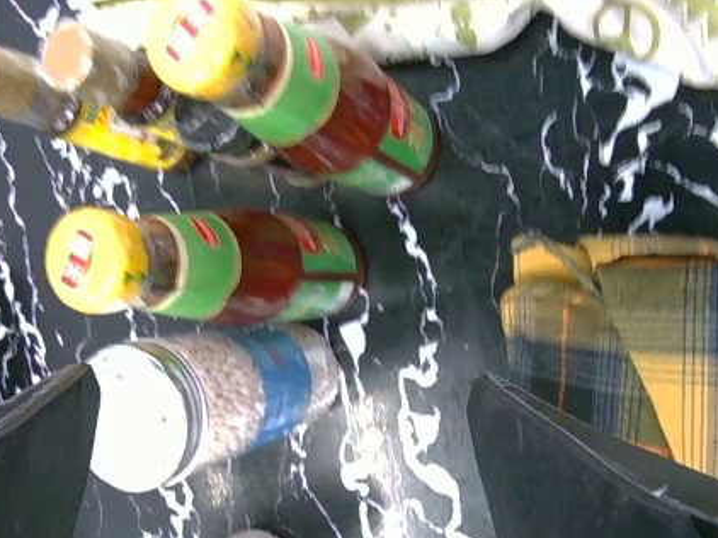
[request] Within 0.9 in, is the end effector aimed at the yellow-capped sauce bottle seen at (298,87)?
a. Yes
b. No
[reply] a.
